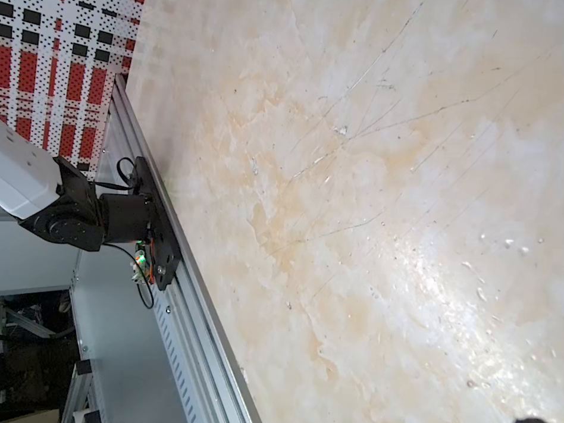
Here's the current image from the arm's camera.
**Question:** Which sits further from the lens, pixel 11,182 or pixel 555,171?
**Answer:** pixel 11,182

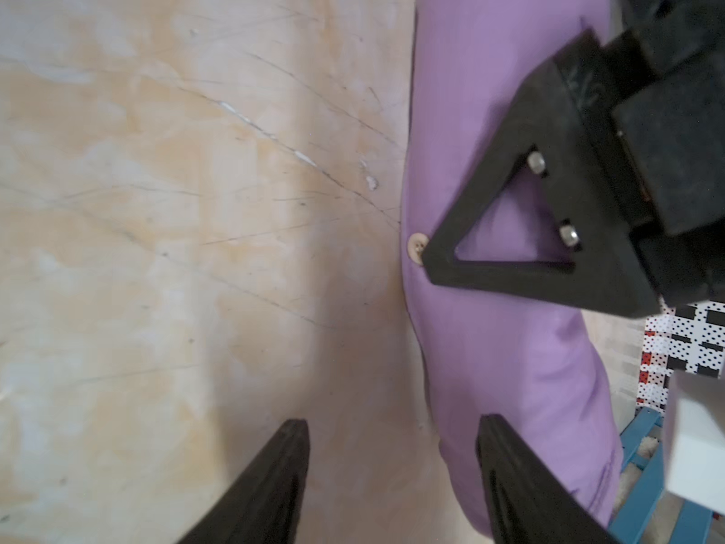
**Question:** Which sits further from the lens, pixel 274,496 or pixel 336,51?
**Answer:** pixel 336,51

